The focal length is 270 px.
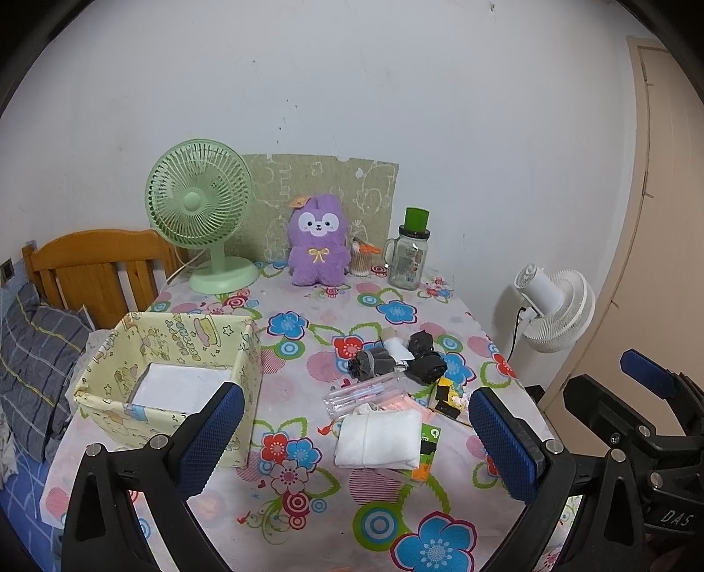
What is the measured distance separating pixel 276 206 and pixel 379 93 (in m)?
0.388

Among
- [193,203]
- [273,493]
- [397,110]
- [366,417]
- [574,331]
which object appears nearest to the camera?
[273,493]

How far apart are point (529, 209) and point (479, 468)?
776 millimetres

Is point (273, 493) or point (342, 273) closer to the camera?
point (273, 493)

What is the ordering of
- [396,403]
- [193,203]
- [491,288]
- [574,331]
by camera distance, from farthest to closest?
1. [491,288]
2. [574,331]
3. [193,203]
4. [396,403]

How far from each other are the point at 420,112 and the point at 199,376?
28.42 inches

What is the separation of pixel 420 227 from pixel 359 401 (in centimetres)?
40.3

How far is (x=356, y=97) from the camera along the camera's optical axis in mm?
501

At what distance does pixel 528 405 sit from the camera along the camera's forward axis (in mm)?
341

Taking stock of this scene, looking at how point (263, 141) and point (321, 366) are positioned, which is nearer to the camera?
point (321, 366)

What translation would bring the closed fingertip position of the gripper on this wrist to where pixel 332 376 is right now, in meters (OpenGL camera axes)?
(-0.031, -0.063, -0.243)

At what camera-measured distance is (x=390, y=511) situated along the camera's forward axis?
213mm

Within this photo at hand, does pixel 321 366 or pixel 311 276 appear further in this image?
pixel 311 276

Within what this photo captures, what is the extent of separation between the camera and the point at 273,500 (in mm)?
210

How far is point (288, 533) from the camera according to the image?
182 millimetres

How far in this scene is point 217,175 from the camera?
0.378 meters

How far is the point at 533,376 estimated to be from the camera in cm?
115.1

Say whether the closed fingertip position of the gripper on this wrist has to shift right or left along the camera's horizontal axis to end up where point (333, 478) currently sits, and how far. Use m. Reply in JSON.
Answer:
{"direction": "left", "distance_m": 0.022}

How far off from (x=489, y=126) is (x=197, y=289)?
0.847 meters

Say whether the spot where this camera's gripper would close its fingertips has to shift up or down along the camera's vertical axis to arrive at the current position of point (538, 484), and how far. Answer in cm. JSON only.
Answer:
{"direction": "down", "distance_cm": 1.7}

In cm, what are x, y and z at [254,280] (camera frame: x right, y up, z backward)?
(-23.1, 6.0, -58.9)

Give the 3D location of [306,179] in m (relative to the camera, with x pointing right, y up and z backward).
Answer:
(-0.118, 0.311, -0.599)

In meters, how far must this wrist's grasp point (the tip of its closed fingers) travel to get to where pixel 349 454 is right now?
0.162

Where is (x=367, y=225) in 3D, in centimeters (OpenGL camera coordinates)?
(3.2, 21.1, -68.2)

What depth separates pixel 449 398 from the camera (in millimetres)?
321

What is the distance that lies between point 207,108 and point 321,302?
57.1cm

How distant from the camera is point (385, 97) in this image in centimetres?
50.5
